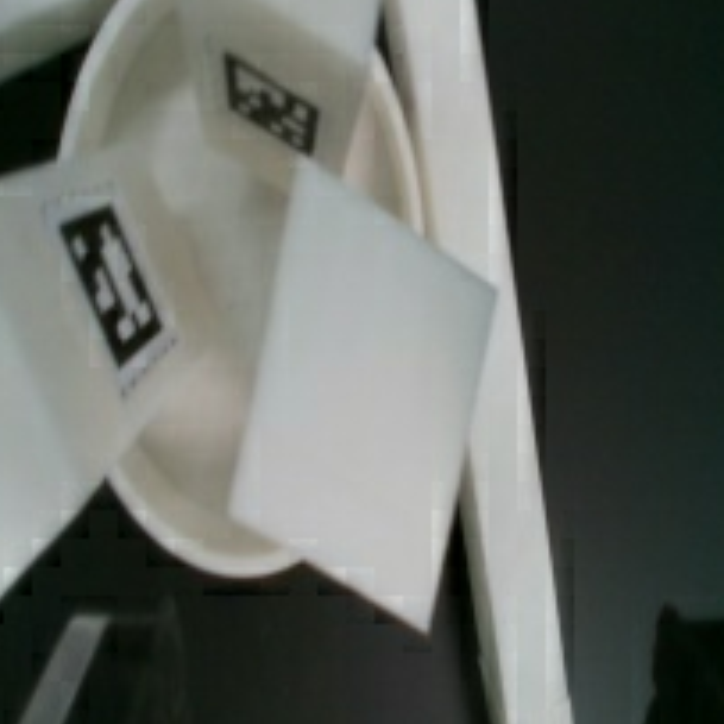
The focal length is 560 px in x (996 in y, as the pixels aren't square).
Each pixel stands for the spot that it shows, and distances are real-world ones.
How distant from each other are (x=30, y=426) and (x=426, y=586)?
6.5cm

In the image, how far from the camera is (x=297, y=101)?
113mm

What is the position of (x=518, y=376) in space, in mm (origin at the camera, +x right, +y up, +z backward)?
(47, -2, -166)

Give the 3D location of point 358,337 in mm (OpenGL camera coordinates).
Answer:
(-1, 2, -88)

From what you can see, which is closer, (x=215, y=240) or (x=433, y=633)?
(x=215, y=240)

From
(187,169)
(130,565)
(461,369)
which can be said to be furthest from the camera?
(130,565)

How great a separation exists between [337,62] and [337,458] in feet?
0.124

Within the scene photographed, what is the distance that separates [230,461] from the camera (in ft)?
0.582

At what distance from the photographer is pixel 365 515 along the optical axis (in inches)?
3.55

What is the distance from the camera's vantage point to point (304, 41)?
0.314 feet

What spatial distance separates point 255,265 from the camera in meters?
0.174

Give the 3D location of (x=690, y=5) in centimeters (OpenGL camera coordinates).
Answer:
(11.4, 7.0, -19.2)

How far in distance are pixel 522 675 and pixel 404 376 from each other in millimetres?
110

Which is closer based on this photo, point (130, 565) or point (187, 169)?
point (187, 169)

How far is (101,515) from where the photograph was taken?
18.9 centimetres

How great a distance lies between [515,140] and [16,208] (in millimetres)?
147

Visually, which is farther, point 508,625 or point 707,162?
point 707,162

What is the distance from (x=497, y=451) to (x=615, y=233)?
7.0 centimetres

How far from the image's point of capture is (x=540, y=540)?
6.73 inches

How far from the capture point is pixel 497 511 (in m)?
0.169

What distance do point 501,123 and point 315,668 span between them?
0.410 ft

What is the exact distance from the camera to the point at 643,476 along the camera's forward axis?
0.207 meters

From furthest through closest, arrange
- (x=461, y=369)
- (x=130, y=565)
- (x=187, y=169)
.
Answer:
(x=130, y=565)
(x=187, y=169)
(x=461, y=369)
